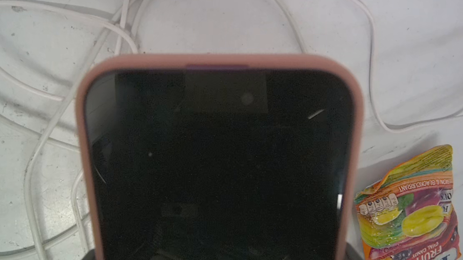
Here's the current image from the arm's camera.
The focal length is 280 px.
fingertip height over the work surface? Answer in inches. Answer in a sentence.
The drop is 6 inches.
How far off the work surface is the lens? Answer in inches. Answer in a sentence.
It's 9 inches up.
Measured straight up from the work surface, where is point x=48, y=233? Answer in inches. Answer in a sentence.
It's 0 inches up.
